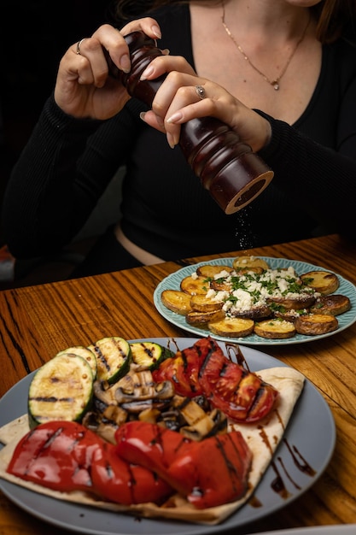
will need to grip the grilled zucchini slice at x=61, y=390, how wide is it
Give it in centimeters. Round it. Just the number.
6

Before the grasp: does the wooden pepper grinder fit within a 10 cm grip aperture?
yes

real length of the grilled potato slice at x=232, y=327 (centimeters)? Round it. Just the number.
5

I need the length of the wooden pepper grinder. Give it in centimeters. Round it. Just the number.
21

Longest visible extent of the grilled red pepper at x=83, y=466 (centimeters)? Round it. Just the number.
13

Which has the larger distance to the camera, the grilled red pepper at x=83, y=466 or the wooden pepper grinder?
wooden pepper grinder

